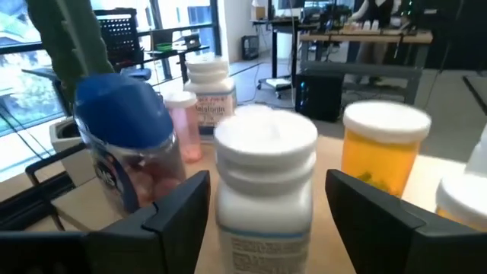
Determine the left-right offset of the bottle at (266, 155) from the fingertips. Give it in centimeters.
left: 0.5 centimeters
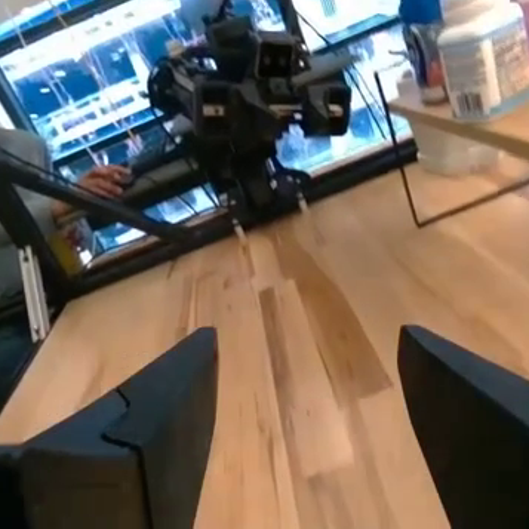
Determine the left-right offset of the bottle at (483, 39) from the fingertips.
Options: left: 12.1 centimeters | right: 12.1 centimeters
right: 12.1 centimeters
